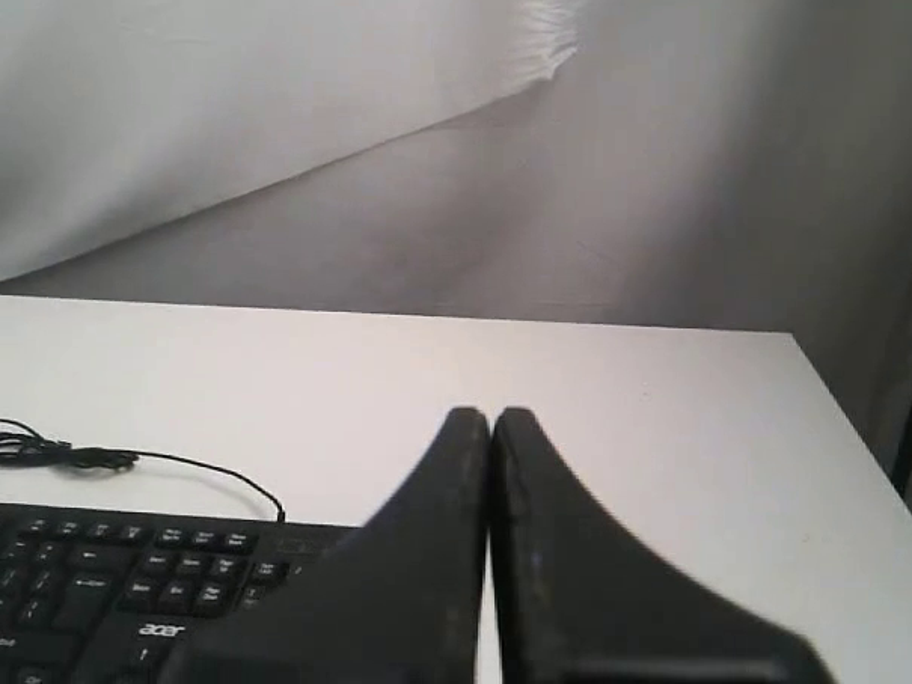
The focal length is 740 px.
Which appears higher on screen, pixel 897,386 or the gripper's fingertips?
pixel 897,386
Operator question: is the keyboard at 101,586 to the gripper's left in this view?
yes
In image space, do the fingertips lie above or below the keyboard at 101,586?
above
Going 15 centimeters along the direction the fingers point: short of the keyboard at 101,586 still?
yes
